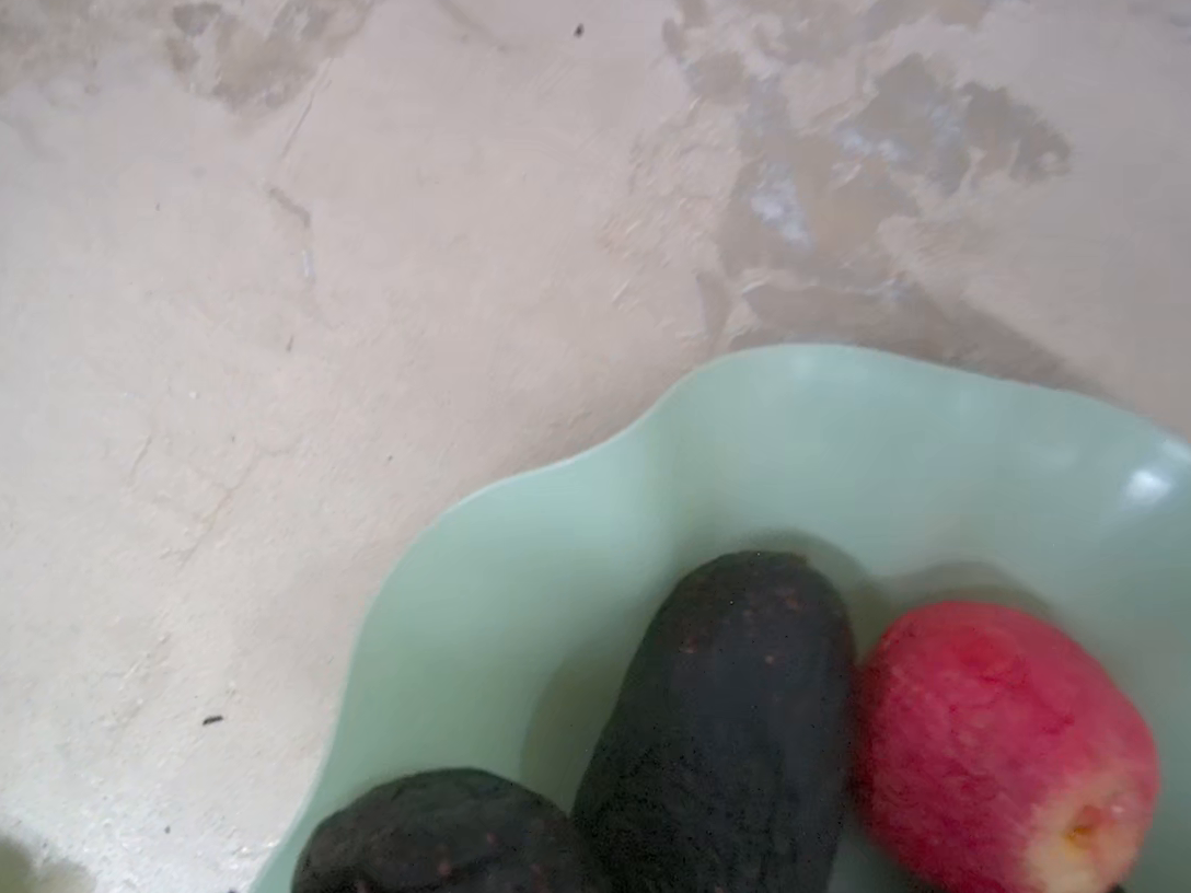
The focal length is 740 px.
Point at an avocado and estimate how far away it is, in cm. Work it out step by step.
Position in the image: (710, 797)
Edges: (594, 752), (838, 833)
Apparent span = √((838 - 594)² + (833 - 752)²) = 257 px
True span ≈ 4.8 cm
Depth = focal length · true span / apparent span = 740 · 4.8 / 257 = 13.8 cm
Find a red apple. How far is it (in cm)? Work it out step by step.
Position in the image: (1003, 755)
Edges: (948, 891), (1054, 627)
Apparent span = √((1054 - 948)² + (891 - 627)²) = 284 px
True span ≈ 5.2 cm
Depth = focal length · true span / apparent span = 740 · 5.2 / 284 = 13.5 cm
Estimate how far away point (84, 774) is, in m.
0.19
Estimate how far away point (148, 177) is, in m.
0.22
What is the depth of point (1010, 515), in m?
0.16
